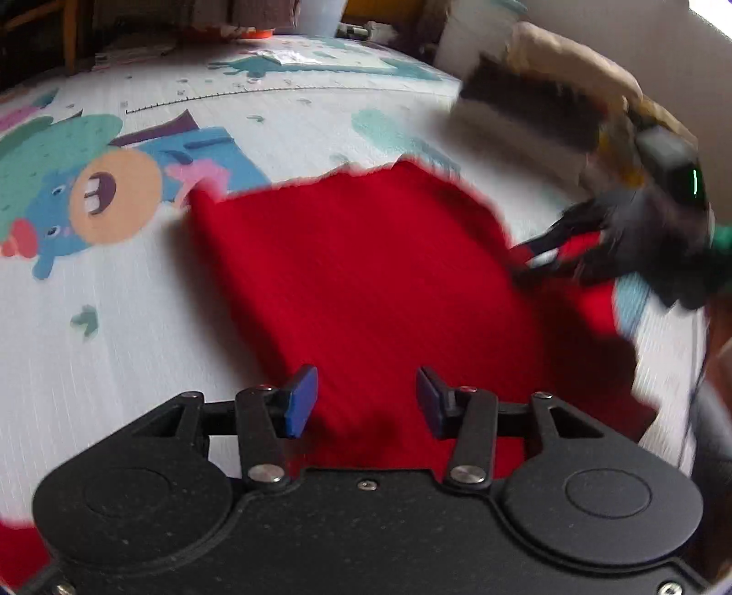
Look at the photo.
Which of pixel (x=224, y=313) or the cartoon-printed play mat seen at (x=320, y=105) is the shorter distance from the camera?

pixel (x=224, y=313)

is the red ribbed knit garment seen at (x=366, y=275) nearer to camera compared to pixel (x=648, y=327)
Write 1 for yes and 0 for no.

1

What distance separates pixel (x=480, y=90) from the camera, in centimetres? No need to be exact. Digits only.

51

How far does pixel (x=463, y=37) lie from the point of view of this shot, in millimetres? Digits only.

1115

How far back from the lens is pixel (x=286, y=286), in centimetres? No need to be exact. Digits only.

22

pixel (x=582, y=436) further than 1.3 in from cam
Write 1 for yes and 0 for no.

1

